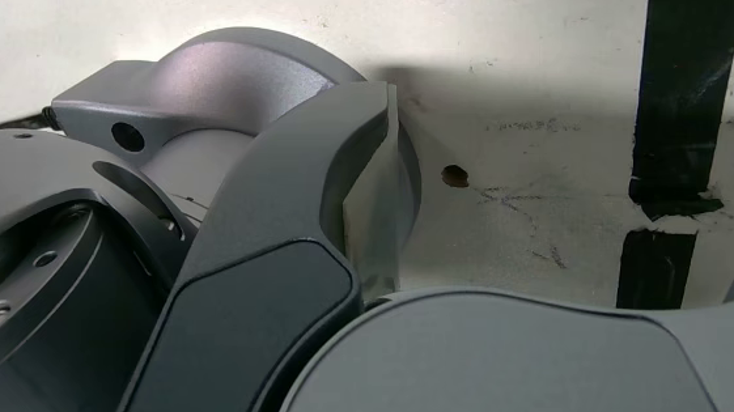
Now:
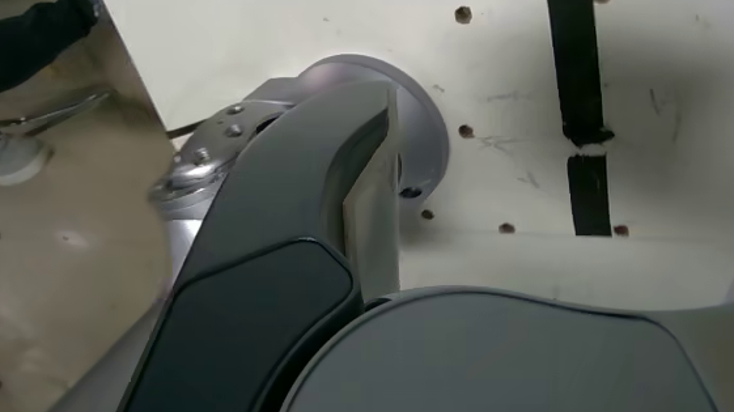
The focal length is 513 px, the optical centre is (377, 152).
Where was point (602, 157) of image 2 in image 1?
[689, 237]
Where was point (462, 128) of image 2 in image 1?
[449, 171]
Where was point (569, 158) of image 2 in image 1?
[630, 233]
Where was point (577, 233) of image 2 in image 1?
hidden
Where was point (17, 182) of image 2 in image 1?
out of view
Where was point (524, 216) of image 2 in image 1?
hidden
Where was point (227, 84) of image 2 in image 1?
[47, 64]
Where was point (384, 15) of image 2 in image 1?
out of view
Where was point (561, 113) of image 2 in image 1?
[633, 161]
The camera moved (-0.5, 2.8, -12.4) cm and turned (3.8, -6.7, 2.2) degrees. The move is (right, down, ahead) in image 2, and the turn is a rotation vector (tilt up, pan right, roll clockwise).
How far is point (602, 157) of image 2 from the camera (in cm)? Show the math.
Same point in image 1: (689, 237)
Lens distortion: small
Corrected for the turn = (689, 237) rotated by (-3.8, 6.7, -2.2) degrees = (787, 267)
Parallax in x = 787 − 602 = 185 px
Pixels from centre = 787 − 377 = 410 px
Depth = (focal length × move right − pixels from centre × move ahead) ÷ parallax = (513 × (-0.5) − 410 × (-12.4)) ÷ 185 = (-256.5 − (-5084)) ÷ 185 = 4827.5 ÷ 185 = 26.1 cm
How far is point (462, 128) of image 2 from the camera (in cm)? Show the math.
Same point in image 1: (449, 171)
Lens distortion: small
Corrected for the turn = (449, 171) rotated by (-3.8, 6.7, -2.2) degrees = (513, 202)
Parallax in y = 202 − 128 = 74 px
Pixels from centre = 202 − 152 = 50 px
Depth = (focal length × move down − pixels from centre × move ahead) ÷ parallax = (513 × 2.8 − 50 × (-12.4)) ÷ 74 = (1436.4 − (-620)) ÷ 74 = 2056.4 ÷ 74 = 27.8 cm
